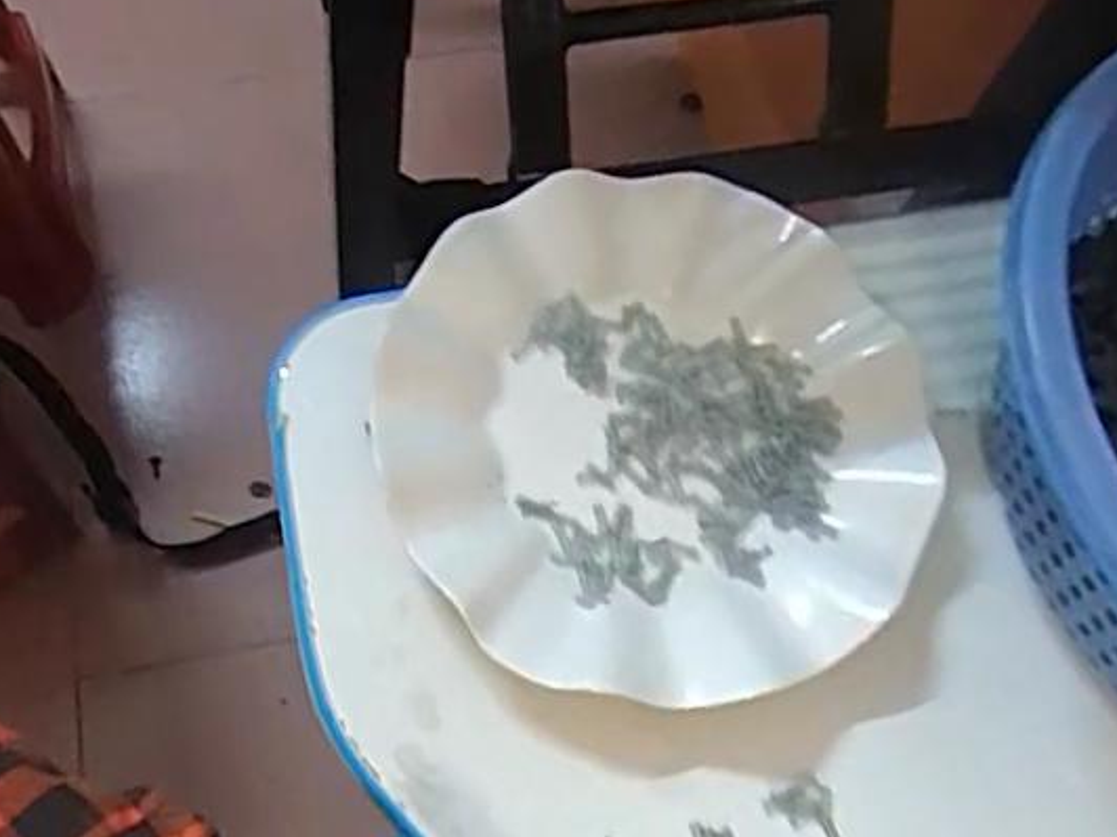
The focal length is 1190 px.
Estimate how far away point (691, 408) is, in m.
0.390
